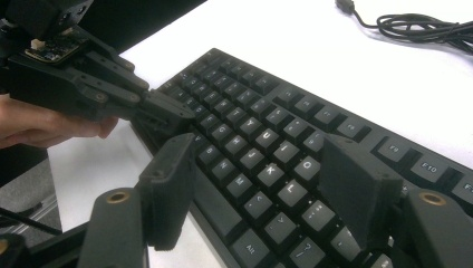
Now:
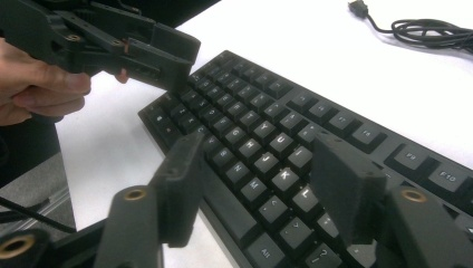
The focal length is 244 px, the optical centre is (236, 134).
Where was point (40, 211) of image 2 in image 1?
[33, 216]
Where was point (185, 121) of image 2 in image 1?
hidden
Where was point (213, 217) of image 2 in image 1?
[200, 216]
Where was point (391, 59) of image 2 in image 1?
[376, 54]
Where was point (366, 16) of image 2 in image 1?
[352, 11]
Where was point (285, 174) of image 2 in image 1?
[270, 170]
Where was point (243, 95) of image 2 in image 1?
[230, 92]
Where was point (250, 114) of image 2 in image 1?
[236, 111]
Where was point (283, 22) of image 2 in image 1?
[271, 20]
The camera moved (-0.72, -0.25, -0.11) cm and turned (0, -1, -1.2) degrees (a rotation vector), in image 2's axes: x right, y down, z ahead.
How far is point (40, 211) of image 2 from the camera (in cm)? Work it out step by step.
In image 1: (33, 216)
Lens distortion: small
With the camera's turn undone = (33, 216) rotated by (0, 1, 1.2) degrees = (38, 211)
Disparity in x = 38 - 40 = -2 px, too small to triangulate
Estimated depth: about 111.2 cm
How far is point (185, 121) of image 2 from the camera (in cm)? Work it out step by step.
In image 1: hidden, so can't triangulate
Estimated depth: about 22.4 cm
